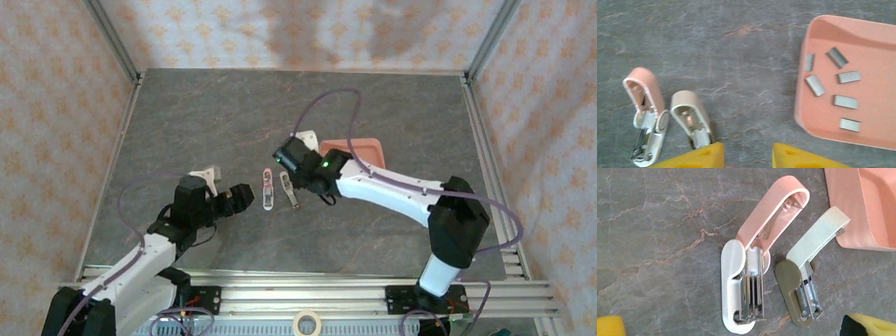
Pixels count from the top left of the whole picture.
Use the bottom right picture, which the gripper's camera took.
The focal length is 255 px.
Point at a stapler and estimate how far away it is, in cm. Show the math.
Pixel: (732, 272)
Opposite edges: (726, 327), (783, 176)
Size in pixels = √((783 − 726)² + (327 − 176)²) = 161 px
True size ≈ 11.0 cm
Distance = focal length × true size ÷ size in pixels = 255 × 11.0 ÷ 161 = 17.4 cm
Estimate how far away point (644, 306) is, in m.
0.149
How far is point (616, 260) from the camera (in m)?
0.144
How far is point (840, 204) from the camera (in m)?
0.298
